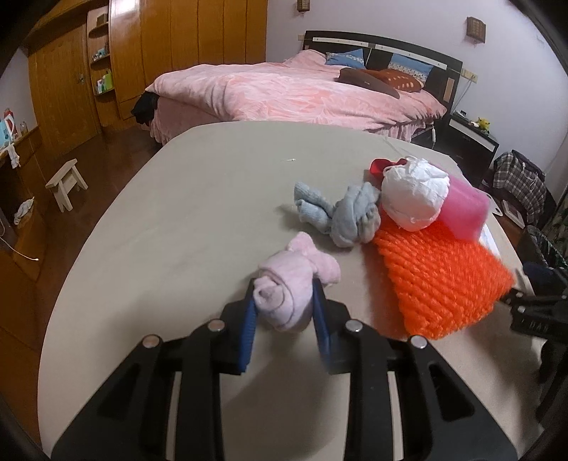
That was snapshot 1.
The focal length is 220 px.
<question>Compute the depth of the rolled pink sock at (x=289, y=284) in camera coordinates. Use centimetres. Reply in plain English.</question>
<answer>From where the picture was taken, the rolled pink sock at (x=289, y=284) is about 10.6 cm away.</answer>
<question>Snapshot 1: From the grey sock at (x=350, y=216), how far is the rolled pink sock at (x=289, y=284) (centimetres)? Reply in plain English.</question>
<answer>The straight-line distance between the grey sock at (x=350, y=216) and the rolled pink sock at (x=289, y=284) is 7.2 cm.</answer>
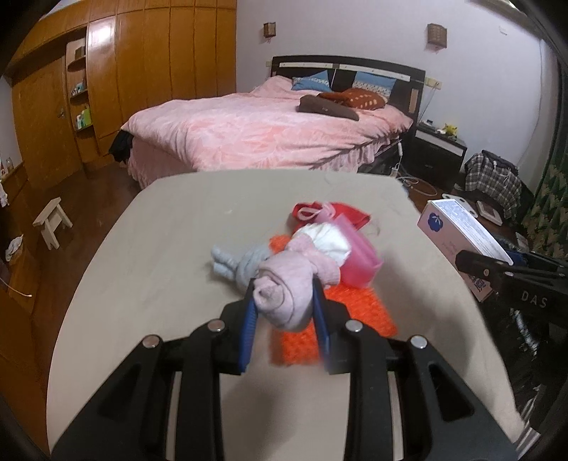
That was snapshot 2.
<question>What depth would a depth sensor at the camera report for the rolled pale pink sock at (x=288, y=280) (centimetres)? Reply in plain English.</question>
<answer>The rolled pale pink sock at (x=288, y=280) has a depth from the camera of 10.7 cm.</answer>
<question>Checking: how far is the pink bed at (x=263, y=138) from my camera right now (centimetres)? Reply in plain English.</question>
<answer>The pink bed at (x=263, y=138) appears at a camera distance of 64.6 cm.</answer>
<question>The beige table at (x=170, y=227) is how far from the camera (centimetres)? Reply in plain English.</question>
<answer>The distance between the lens and the beige table at (x=170, y=227) is 31.3 cm.</answer>
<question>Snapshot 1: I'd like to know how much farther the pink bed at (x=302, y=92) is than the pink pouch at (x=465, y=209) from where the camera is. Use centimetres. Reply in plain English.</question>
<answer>Relative to the pink pouch at (x=465, y=209), the pink bed at (x=302, y=92) is further back by 43.6 cm.</answer>
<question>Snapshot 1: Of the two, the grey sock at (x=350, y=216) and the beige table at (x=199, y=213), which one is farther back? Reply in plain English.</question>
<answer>Comparing the beige table at (x=199, y=213) and the grey sock at (x=350, y=216), the more distant object is the beige table.</answer>
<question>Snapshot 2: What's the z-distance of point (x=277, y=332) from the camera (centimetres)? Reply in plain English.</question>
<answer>From the lens, point (x=277, y=332) is about 19.6 cm away.</answer>
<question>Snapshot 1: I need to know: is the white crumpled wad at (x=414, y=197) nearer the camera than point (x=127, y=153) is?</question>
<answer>yes</answer>
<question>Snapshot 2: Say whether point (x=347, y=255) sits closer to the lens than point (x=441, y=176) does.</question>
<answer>yes</answer>
